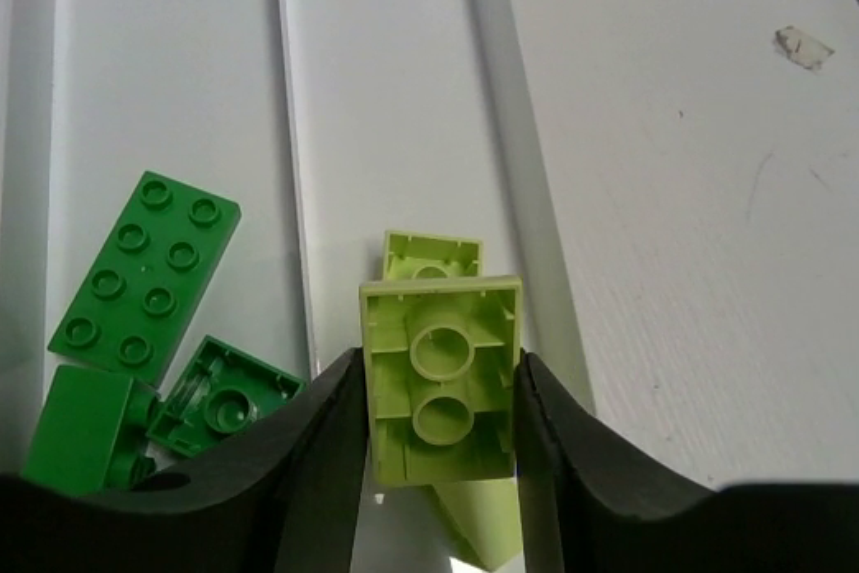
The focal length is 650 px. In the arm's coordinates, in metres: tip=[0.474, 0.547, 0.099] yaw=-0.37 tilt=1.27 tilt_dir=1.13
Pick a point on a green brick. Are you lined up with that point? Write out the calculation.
Green brick: at (125, 323)
Where the gripper would land if lowered straight down: (443, 368)
Error right in the picture ≈ -0.086 m
Error up in the picture ≈ 0.022 m
Picture right, in the arm's axes = (cos(yaw), sin(yaw)) = (cos(-0.37), sin(-0.37)) = (0.932, -0.362)
Picture up, in the arm's axes = (-sin(yaw), cos(yaw)) = (0.362, 0.932)
Move = error right × picture right + error up × picture up = -0.086 × (0.932, -0.362) + 0.022 × (0.362, 0.932) = (-0.072, 0.052) m
New position = tip + move = (0.474, 0.547) + (-0.072, 0.052) = (0.402, 0.599) m
Distance to move = √((-0.072)² + 0.052²) = 0.089 m
Lined up (within 0.02 m)? 0.089 ≥ 0.02, so no
